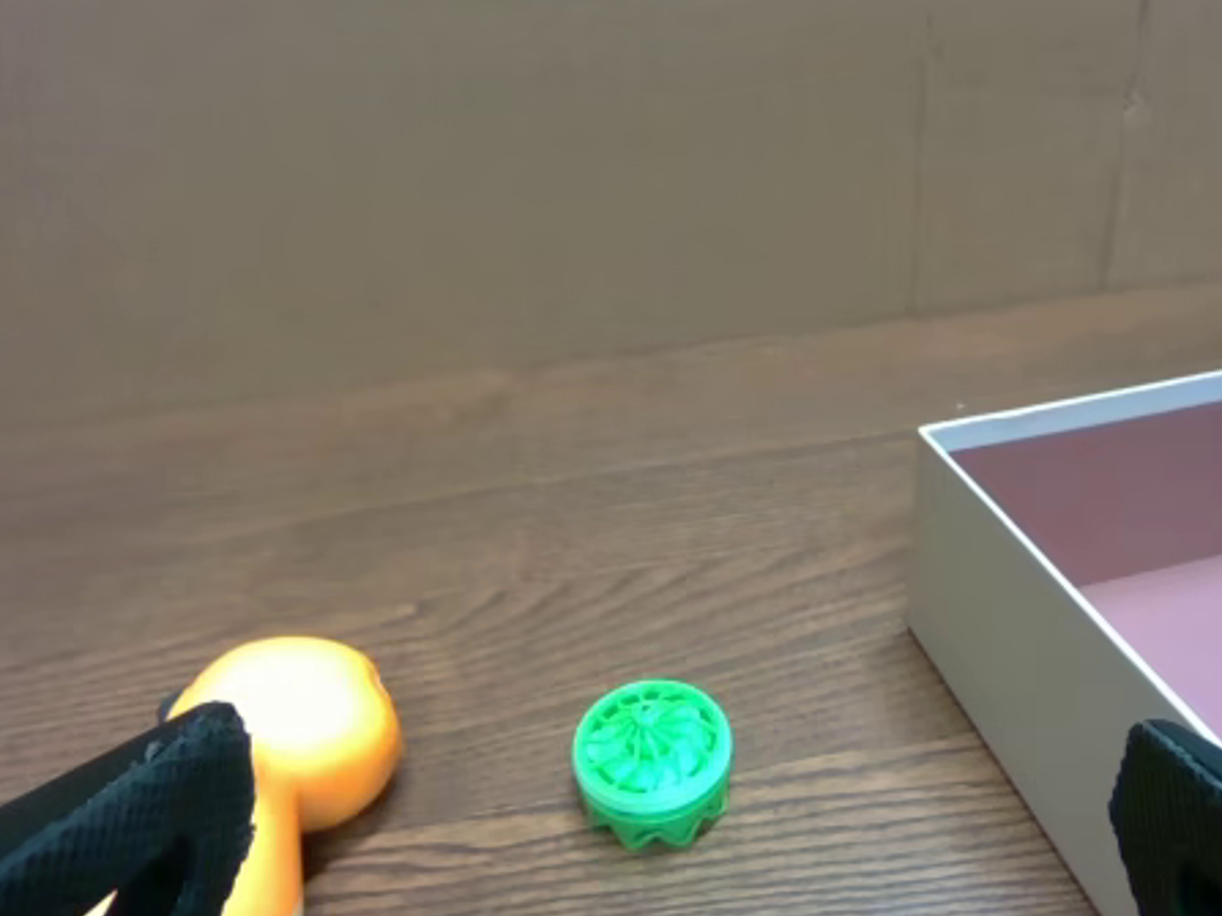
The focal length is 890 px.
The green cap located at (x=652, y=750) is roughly 48 mm across.
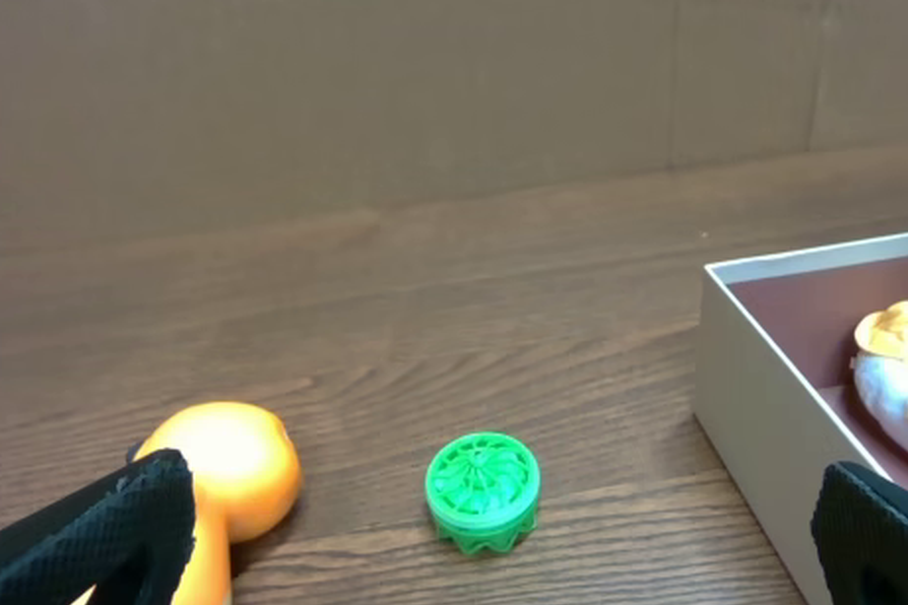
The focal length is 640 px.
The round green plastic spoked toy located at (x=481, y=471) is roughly 49 mm across.
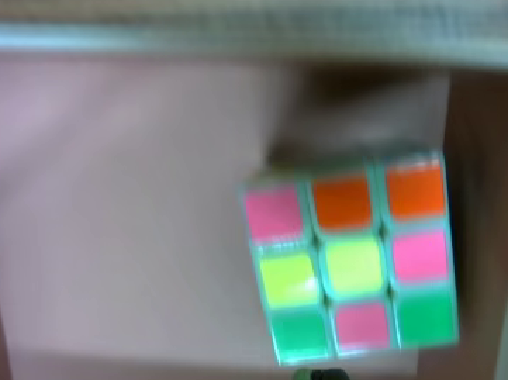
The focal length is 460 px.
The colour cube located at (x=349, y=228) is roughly 56 mm across.
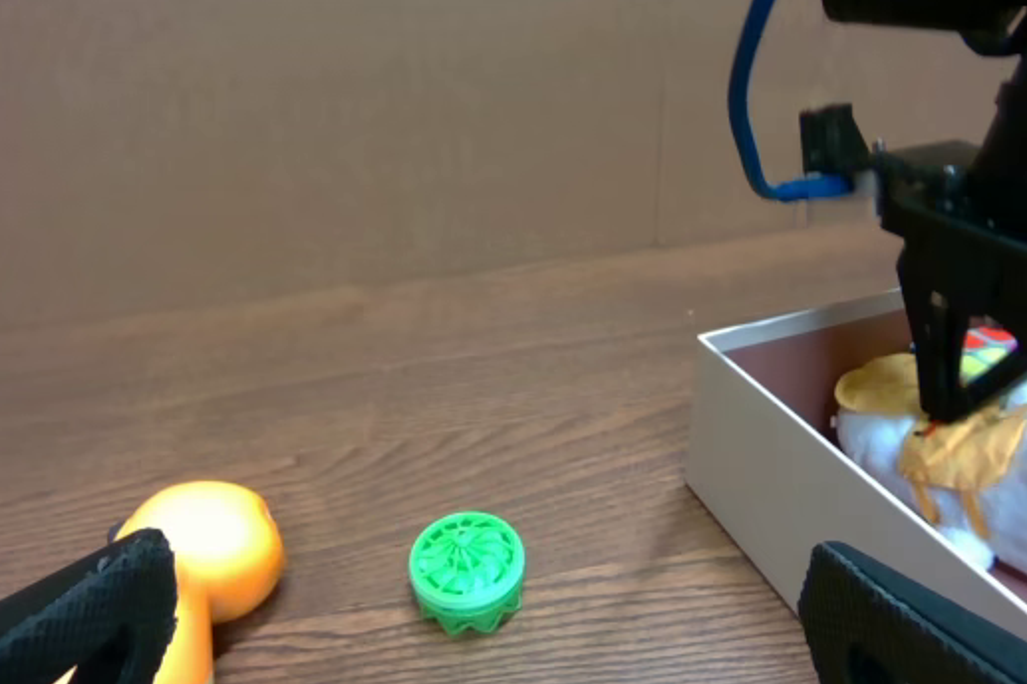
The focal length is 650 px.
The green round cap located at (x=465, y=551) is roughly 48 mm across.
